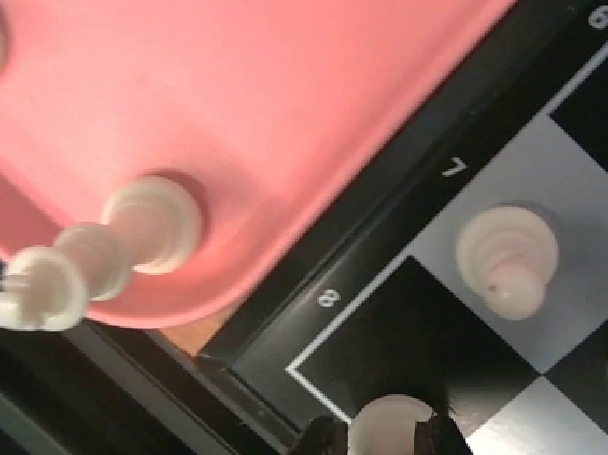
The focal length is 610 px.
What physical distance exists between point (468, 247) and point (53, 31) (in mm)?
90

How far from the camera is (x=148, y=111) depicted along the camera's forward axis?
0.405 feet

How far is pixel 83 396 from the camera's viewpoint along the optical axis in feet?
0.553

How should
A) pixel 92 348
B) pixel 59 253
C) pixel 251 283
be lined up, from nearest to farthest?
pixel 59 253, pixel 251 283, pixel 92 348

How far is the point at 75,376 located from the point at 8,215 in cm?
5.8

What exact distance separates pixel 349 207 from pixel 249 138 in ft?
0.089

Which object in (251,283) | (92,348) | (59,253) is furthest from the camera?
(92,348)

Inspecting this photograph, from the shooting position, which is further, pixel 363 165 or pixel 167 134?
pixel 167 134

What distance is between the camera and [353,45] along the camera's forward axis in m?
0.110

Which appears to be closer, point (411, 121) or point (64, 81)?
point (411, 121)

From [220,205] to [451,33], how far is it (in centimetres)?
5.5

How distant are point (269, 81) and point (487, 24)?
1.66 inches

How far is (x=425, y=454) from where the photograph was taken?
77 mm

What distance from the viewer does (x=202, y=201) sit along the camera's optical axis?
12.5 centimetres

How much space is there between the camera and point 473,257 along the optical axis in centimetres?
9.4

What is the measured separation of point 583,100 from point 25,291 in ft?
0.283

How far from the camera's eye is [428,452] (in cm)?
7.7

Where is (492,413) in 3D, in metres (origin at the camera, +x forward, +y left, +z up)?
(0.106, -0.034, -0.034)

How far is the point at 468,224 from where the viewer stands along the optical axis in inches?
3.81

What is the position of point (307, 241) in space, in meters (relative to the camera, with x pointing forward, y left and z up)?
(0.108, -0.001, -0.002)

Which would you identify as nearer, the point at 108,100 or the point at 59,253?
the point at 59,253

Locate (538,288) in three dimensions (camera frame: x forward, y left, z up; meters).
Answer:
(0.077, -0.031, -0.008)

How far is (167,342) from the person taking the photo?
6.55 inches
